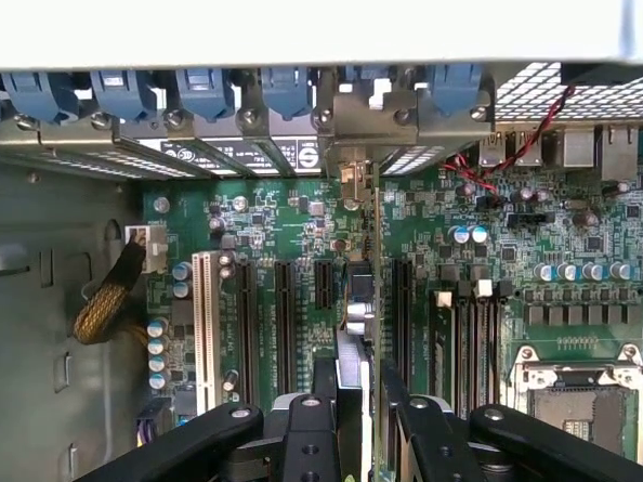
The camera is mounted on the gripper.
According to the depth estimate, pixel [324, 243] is 22.5cm from the camera.
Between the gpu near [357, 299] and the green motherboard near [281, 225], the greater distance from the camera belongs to the green motherboard.
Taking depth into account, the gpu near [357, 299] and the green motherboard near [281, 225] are 9.0cm apart.
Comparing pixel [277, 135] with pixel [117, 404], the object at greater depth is pixel [117, 404].
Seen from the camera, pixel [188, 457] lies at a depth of 8.4cm.
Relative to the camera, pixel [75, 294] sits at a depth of 17.8cm.
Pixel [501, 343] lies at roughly 22.7cm from the camera.
